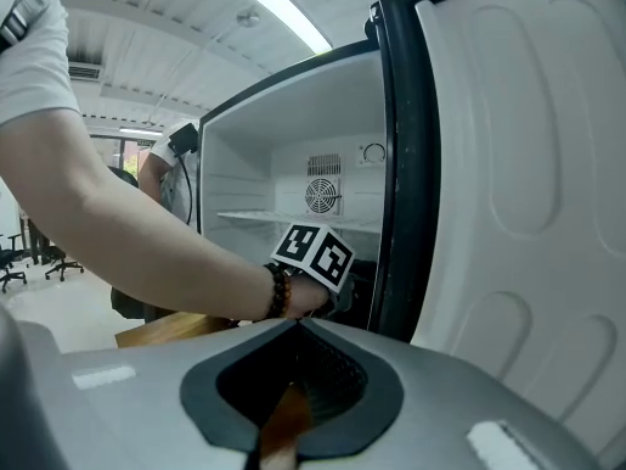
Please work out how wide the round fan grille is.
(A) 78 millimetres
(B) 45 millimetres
(A) 78 millimetres
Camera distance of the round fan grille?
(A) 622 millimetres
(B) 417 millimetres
(B) 417 millimetres
